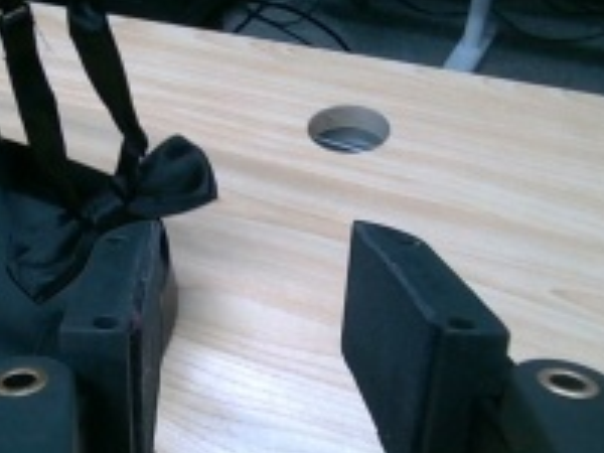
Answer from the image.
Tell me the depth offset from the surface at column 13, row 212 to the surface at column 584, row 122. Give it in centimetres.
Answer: 6.7
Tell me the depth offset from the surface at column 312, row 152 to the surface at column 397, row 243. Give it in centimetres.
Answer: -29.9
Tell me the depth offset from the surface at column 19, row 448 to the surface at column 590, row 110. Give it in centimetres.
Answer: 37.2
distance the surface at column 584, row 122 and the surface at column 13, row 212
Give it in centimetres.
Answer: 33.9
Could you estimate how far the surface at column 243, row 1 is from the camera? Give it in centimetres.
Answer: 193.1
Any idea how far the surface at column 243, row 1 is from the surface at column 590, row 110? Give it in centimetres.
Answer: 164.8
